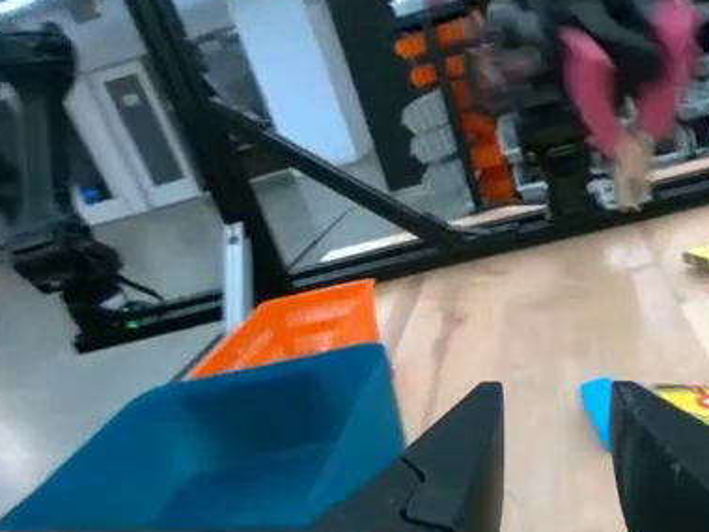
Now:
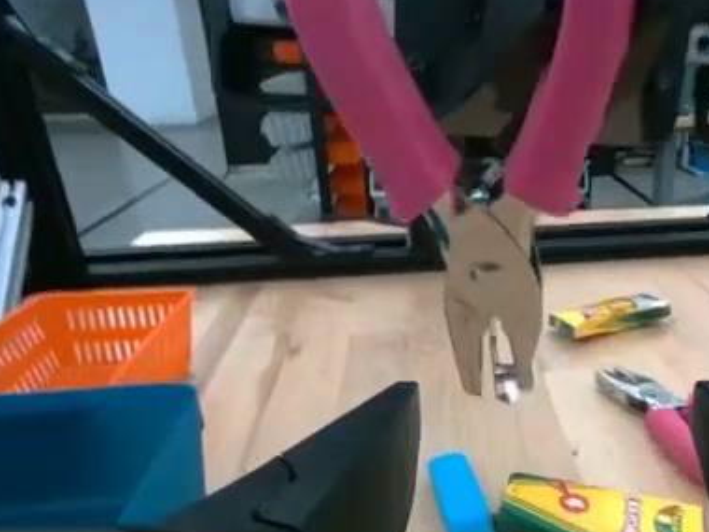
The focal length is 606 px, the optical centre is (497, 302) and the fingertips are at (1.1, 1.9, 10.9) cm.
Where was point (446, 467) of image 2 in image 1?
[593, 390]
